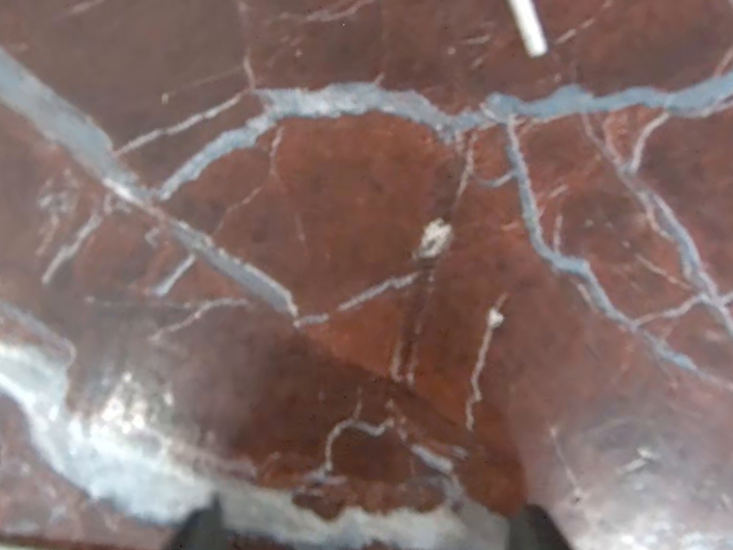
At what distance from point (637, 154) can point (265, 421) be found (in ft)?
0.198

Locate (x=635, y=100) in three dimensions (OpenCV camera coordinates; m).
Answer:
(0.035, -0.022, 0.089)

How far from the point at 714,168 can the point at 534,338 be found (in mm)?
32

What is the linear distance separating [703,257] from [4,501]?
0.101 meters

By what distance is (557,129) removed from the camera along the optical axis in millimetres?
90

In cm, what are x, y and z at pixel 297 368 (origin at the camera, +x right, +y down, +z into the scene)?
(-0.9, 1.1, 9.9)

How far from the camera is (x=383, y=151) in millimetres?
92

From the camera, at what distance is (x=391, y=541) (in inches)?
4.12

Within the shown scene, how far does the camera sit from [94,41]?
8.9 centimetres

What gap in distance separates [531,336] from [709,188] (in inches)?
1.17

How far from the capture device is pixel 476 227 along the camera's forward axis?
9.4cm

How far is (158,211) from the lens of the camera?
0.094 m

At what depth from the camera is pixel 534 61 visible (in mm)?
88

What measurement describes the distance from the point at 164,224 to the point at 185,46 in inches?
0.88

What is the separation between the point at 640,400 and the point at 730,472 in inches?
0.61

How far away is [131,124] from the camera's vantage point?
91 mm

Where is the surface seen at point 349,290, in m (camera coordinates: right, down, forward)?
(-0.002, 0.001, 0.096)

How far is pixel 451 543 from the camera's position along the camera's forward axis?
105 millimetres
